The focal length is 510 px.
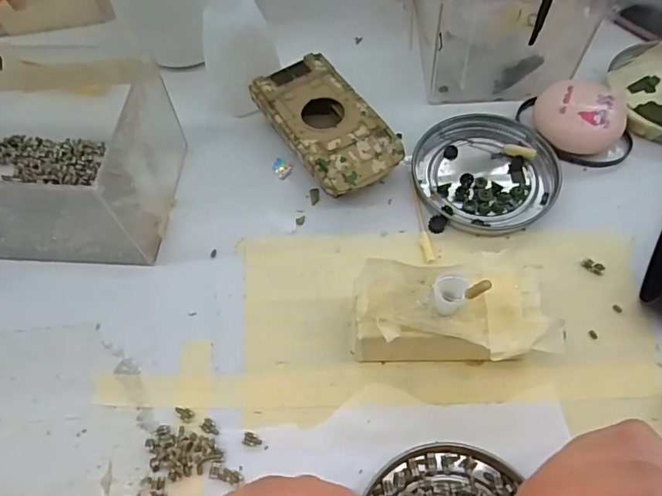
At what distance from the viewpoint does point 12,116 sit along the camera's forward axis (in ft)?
1.015

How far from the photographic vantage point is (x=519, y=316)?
0.210m

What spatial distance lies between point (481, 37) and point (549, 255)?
0.150m

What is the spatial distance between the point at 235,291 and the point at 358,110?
0.123m

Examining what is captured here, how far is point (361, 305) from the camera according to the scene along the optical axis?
0.701 ft

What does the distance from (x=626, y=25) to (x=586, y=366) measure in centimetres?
24.2

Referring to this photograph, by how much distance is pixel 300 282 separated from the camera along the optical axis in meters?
0.262

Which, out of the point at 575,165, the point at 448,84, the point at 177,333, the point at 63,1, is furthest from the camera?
the point at 63,1

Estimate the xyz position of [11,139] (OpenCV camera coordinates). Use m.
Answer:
(-0.195, -0.067, 0.312)

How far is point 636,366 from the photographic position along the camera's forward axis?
23.1cm

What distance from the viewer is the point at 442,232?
0.272 metres

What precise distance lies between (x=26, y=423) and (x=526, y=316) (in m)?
0.229

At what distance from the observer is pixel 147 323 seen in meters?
0.257

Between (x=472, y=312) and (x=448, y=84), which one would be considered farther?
(x=448, y=84)

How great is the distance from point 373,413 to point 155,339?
11.3 centimetres

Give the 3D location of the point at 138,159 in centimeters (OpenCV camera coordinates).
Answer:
(-11.5, -5.3, 30.4)

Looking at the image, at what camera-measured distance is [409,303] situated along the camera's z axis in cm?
22.0

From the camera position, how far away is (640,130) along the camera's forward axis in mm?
291

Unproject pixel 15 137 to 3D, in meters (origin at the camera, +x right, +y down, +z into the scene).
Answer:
(-0.193, -0.068, 0.313)

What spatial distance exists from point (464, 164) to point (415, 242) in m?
0.115

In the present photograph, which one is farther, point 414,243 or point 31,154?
point 31,154

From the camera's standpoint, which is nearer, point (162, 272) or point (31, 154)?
point (162, 272)

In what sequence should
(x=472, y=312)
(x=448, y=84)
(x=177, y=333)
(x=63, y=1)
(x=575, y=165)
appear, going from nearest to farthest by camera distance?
(x=472, y=312) → (x=177, y=333) → (x=575, y=165) → (x=448, y=84) → (x=63, y=1)
